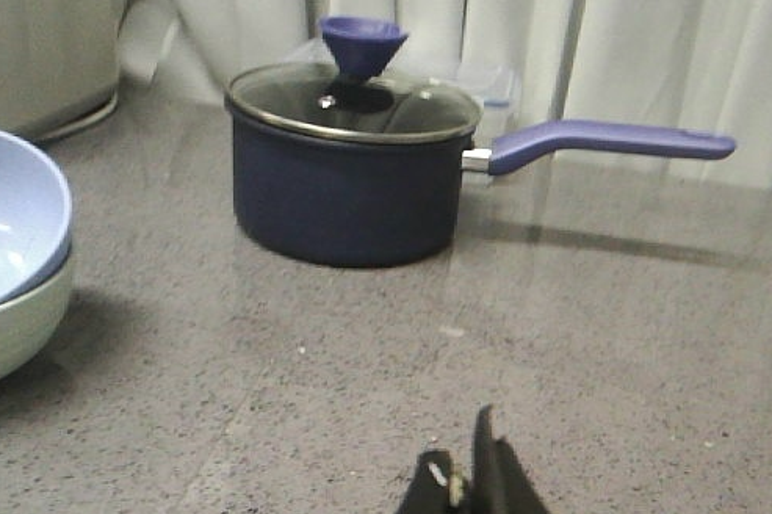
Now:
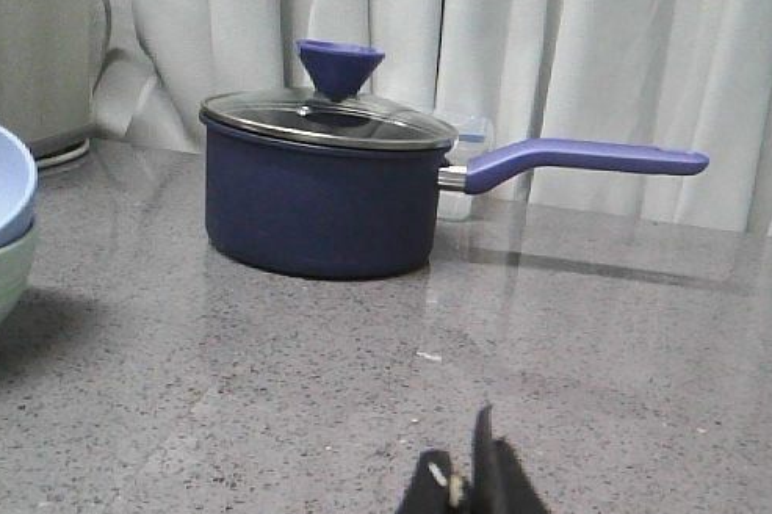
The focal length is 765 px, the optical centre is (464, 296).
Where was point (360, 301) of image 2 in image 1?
[384, 294]
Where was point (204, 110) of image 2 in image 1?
[228, 96]
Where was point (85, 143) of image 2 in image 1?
[113, 99]
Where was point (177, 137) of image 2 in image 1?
[203, 85]
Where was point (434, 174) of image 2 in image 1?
[458, 161]
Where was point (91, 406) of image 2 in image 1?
[134, 428]
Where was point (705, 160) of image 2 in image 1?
[731, 145]
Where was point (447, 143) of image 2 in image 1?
[471, 129]
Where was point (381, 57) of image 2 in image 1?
[404, 37]
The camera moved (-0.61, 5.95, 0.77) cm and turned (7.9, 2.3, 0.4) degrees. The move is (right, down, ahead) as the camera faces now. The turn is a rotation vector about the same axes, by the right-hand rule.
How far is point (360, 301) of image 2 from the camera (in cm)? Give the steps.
Match in image 1: (384, 294)
Lens distortion: small
With the camera's turn undone = (384, 294) rotated by (-7.9, -2.3, -0.4) degrees = (352, 401)
Parallax in y = 401 - 301 = 100 px
Pixels from centre = 401 - 296 = 105 px
Depth = (focal length * move down - pixels from centre * move ahead) / parallax = (765 * 5.95 - 105 * 0.77) / 100 = (4551.75 - 80.85) / 100 = 4470.9 / 100 = 44.7 cm
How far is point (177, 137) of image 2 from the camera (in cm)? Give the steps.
Match in image 1: (203, 85)
Lens distortion: small
With the camera's turn undone = (203, 85) rotated by (-7.9, -2.3, -0.4) degrees = (175, 195)
Parallax in y = 195 - 137 = 58 px
Pixels from centre = 195 - 296 = -101 px
Depth = (focal length * move down - pixels from centre * move ahead) / parallax = (765 * 5.95 - (-101) * 0.77) / 58 = (4551.75 - (-77.77)) / 58 = 4629.52 / 58 = 79.8 cm
